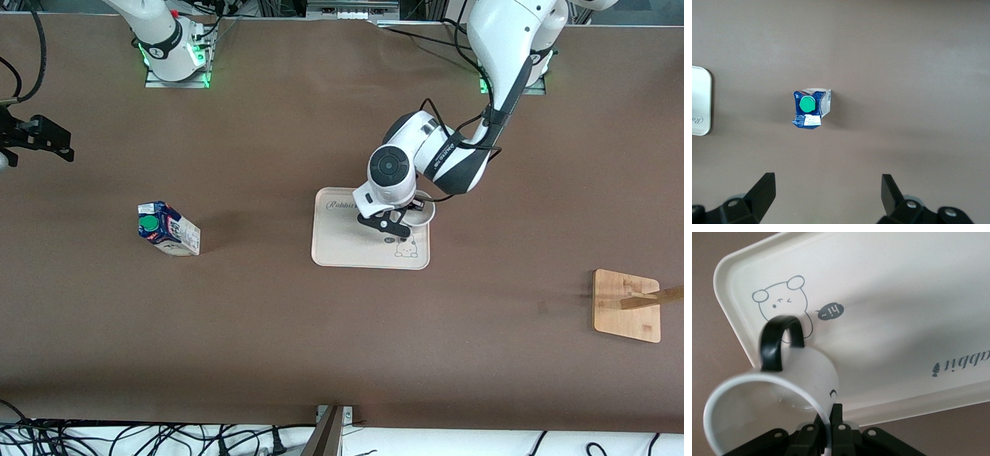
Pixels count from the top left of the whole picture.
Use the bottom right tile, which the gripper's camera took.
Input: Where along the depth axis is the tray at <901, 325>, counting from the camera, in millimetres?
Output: 185 mm.
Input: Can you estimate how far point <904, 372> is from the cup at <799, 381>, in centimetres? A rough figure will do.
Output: 12 cm.
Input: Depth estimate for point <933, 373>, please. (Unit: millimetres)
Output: 199 mm.
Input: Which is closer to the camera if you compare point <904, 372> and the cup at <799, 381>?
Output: The cup at <799, 381>.
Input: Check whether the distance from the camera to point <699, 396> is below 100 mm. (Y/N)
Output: N.
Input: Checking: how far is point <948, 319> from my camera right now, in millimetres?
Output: 179 mm.
